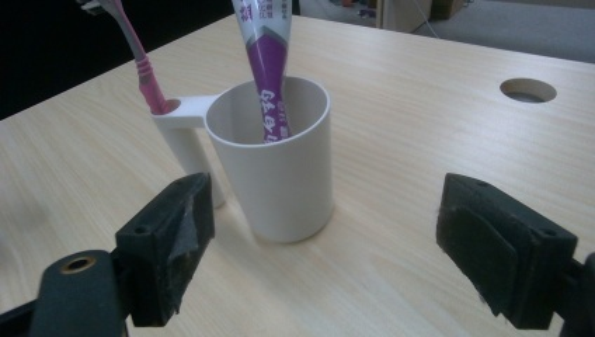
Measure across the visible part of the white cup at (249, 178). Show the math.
True span ≈ 10.7 cm
Opposite edges: (239, 84), (255, 232)
Apparent span = √((255 - 239)² + (232 - 84)²) = 149 px
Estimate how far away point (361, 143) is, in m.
0.296
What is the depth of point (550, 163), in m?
0.250
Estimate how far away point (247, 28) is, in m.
0.169
